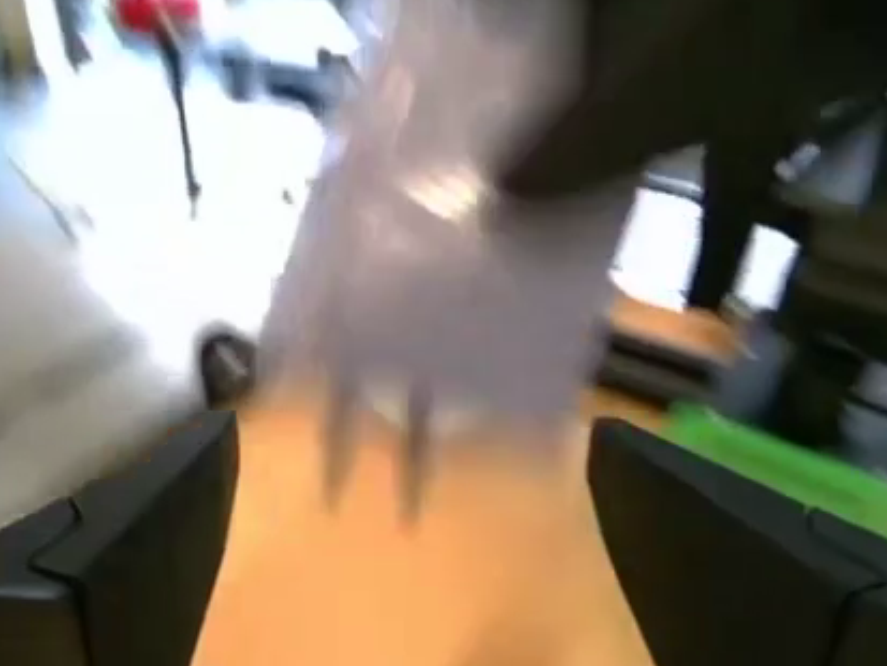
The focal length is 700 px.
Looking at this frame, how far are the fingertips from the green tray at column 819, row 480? The green tray at column 819, row 480 is 16.6 in away.
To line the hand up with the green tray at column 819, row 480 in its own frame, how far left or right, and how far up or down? You'd move 10.9 in to the right and 6.9 in down.
